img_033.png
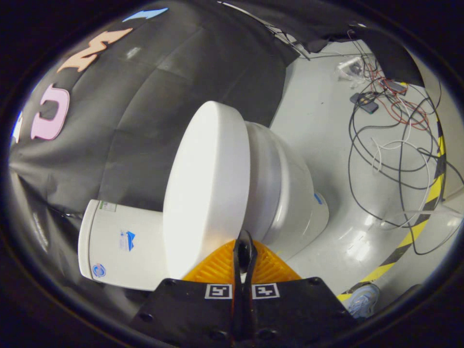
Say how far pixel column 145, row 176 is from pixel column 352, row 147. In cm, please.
82.2 centimetres
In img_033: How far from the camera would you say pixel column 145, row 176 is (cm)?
63.9 centimetres
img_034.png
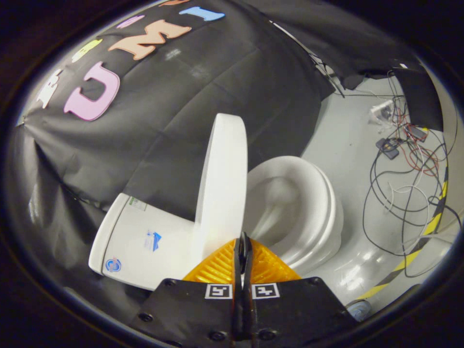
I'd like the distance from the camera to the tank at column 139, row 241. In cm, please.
35.2 centimetres
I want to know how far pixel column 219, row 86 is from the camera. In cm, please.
58.8 centimetres
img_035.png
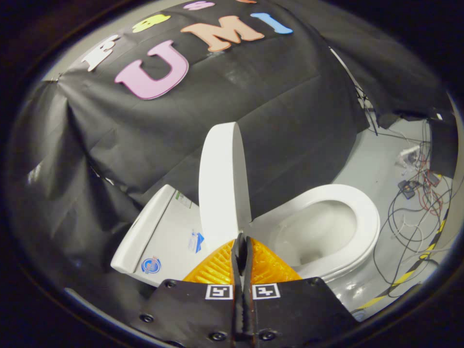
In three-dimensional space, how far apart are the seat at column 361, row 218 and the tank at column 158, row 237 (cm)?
47.6 centimetres
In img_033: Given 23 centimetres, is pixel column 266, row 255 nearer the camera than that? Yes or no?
Yes
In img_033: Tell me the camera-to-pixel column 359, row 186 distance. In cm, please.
34.5 centimetres
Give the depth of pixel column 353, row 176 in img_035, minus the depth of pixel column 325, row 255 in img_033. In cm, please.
44.4 centimetres
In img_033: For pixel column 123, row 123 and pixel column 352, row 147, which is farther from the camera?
Pixel column 123, row 123
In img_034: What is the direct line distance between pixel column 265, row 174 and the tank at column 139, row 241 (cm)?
41.0 centimetres
